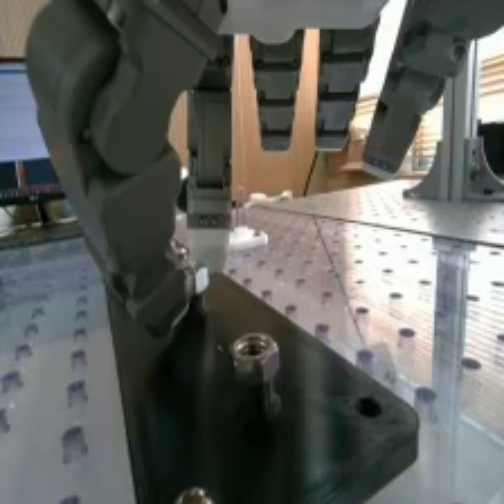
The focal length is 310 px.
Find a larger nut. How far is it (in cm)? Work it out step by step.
Location: (255, 358)
Edge pixels: (255, 334), (255, 383)
Size in pixels = 383 − 334 = 49 px
Physical size ≈ 1.3 cm
Depth = focal length × physical size / size in pixels = 310 × 1.3 / 49 = 8.2 cm
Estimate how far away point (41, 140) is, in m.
0.923
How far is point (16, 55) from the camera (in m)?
2.186
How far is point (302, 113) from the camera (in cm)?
323.4
